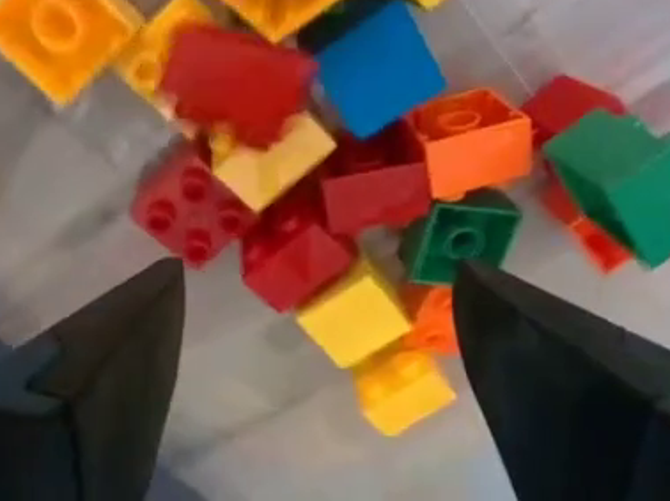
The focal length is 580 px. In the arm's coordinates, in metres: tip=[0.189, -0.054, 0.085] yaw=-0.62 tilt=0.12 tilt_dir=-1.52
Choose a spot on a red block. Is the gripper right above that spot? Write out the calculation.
Red block: at (234, 82)
Going straight down, the gripper lands at: (290, 160)
Gap right in the image ≈ -0.015 m
Gap up in the image ≈ 0.025 m
Image right, in the arm's axes = (cos(yaw), sin(yaw)) = (cos(-0.62), sin(-0.62)) = (0.814, -0.581)
Image up, in the arm's axes = (-sin(yaw), cos(yaw)) = (0.581, 0.814)
Move = gap right * image right + gap up * image up = -0.015 * (0.814, -0.581) + 0.025 * (0.581, 0.814) = (0.002, 0.029) m
Target = tip + move = (0.189, -0.054) + (0.002, 0.029) = (0.191, -0.025) m
Length of the move = sqrt(0.002^2 + 0.029^2) = 0.029 m
Lined up (within 0.02 m)? 0.029 >= 0.02, so no
